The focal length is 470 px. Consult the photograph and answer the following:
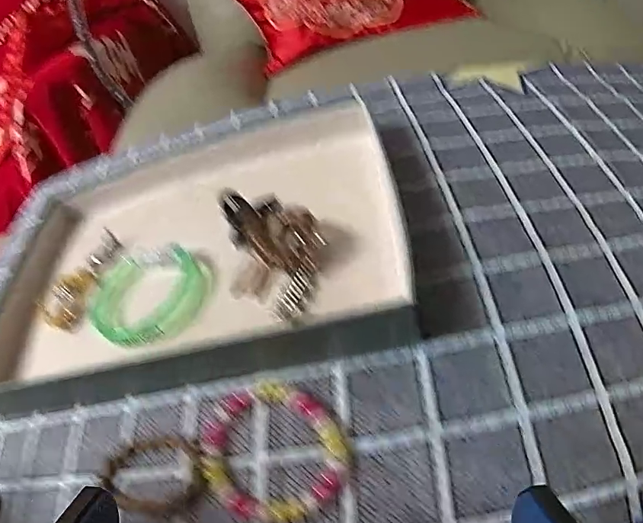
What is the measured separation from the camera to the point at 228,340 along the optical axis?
20.5cm

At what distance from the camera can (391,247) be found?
0.876ft

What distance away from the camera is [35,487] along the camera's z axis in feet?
0.693

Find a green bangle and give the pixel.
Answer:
(150,299)

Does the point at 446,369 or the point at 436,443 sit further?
the point at 446,369

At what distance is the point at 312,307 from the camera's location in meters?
0.248

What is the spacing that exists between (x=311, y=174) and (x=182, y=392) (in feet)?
0.593

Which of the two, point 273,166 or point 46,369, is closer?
point 46,369

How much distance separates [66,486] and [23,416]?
0.075m

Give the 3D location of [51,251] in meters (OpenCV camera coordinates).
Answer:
(-0.236, -0.018, 0.366)

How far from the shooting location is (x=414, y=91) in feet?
1.339

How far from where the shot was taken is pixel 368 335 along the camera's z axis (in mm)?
207

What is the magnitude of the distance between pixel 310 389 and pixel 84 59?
0.920m

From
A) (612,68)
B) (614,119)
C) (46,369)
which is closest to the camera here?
(46,369)

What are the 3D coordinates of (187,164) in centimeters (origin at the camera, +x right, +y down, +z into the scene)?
(-10.9, -8.3, 37.3)

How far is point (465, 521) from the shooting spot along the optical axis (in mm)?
154

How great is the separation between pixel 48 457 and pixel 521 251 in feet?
0.973

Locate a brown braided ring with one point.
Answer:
(152,474)

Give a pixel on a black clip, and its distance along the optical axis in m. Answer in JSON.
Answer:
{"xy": [276, 239], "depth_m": 0.274}

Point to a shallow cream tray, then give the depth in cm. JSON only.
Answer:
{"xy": [204, 371], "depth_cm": 22.2}

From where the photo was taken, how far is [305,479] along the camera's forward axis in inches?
7.20
